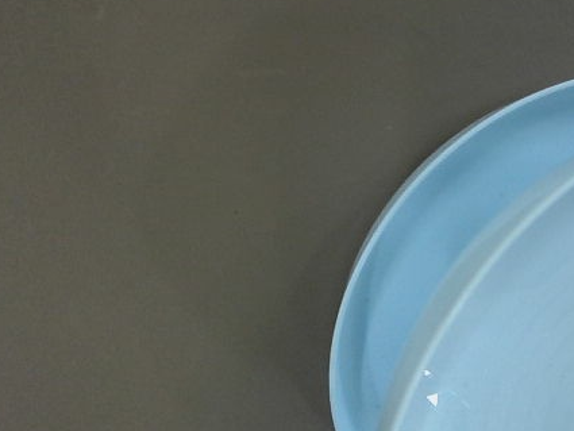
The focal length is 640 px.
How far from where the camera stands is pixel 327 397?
0.231 metres

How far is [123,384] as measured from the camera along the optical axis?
0.213 metres

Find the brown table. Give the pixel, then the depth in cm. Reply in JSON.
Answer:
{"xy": [141, 147], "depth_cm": 18.7}

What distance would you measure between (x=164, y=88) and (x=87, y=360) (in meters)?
0.090

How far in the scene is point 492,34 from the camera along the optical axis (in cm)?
19.4

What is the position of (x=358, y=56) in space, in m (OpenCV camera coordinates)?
(0.022, -0.048, 0.189)

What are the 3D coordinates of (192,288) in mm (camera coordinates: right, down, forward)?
(-30, 23, 206)

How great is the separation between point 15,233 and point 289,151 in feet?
0.272

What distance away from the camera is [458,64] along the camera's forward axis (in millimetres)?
196

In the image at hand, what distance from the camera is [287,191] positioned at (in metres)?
0.200

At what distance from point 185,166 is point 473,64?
0.095m

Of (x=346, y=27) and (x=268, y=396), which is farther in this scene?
(x=268, y=396)

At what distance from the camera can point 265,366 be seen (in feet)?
0.725

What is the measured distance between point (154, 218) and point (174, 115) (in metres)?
0.032

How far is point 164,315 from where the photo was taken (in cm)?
20.7

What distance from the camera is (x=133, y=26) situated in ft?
0.572

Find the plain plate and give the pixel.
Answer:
[465, 242]

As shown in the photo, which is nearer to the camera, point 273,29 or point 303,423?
point 273,29
